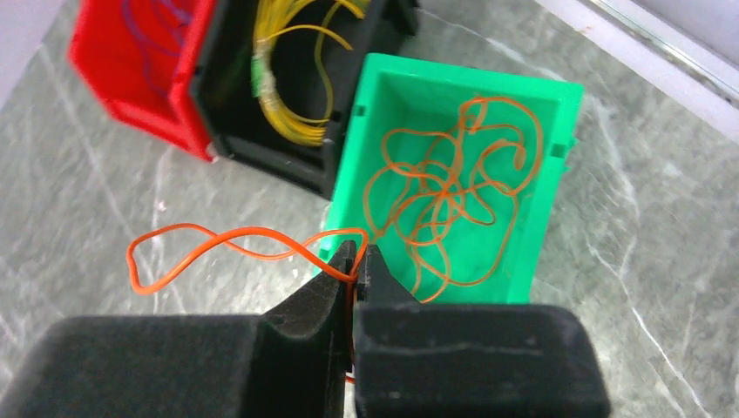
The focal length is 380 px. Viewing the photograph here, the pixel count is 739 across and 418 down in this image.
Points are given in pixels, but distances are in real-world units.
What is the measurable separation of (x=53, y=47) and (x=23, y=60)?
0.136ft

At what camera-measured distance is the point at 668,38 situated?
263 mm

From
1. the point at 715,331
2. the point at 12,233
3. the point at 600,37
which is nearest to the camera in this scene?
the point at 715,331

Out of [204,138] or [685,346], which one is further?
[204,138]

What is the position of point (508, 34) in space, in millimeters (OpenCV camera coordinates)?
(97, -126, 275)

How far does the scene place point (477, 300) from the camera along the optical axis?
0.274 m

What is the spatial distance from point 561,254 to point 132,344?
27.6cm

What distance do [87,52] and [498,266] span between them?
0.363m

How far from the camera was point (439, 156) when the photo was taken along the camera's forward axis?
0.281 metres

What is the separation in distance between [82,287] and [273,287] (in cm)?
23.5

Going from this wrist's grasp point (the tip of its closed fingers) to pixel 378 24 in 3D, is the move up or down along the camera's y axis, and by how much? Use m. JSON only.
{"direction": "up", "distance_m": 0.128}

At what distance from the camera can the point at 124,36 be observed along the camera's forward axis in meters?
0.319

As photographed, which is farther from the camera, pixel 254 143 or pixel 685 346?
pixel 254 143

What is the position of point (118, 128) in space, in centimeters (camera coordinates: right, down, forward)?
(-26.5, -8.1, 38.6)

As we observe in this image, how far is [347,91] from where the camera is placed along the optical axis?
227 mm

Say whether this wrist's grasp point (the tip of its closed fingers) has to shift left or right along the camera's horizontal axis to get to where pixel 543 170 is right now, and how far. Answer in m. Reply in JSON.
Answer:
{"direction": "right", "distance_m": 0.092}

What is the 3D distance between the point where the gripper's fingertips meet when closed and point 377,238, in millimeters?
138

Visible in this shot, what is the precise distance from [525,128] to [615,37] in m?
0.106

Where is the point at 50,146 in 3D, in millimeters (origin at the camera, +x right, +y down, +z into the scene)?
(-363, -67, 416)

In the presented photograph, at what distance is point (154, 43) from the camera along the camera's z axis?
33.8 centimetres

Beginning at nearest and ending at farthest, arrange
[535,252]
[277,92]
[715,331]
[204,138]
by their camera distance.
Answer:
[535,252] → [715,331] → [204,138] → [277,92]

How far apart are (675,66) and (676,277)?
0.146 metres

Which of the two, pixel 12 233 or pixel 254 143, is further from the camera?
pixel 12 233

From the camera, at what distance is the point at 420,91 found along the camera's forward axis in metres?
0.234

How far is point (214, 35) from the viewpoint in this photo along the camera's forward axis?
0.258 m

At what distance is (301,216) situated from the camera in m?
0.323

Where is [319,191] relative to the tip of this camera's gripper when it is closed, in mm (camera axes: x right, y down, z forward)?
(-36, -31, 132)
